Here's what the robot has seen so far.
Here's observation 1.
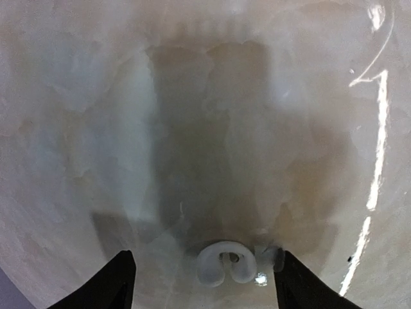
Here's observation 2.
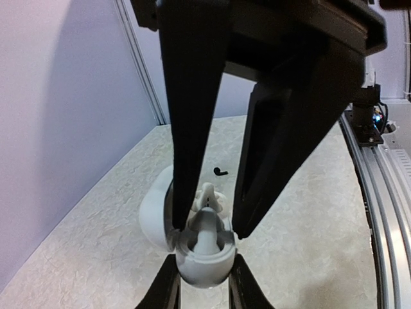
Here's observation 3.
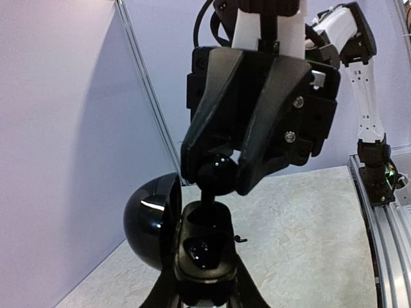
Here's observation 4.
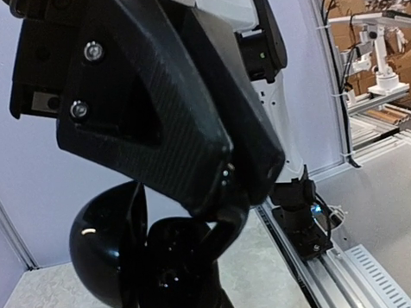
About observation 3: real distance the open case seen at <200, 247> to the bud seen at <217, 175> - 1.0 inches
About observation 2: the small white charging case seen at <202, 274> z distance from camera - 2.8 inches
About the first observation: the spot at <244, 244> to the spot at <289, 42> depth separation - 1.2 inches
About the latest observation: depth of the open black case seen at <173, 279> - 2.8 inches
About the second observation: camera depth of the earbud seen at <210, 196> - 4.1 inches
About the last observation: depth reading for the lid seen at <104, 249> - 2.6 inches
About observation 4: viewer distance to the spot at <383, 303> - 14.0 inches
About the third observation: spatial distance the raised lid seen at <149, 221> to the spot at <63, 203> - 24.3 inches
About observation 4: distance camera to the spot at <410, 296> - 13.5 inches
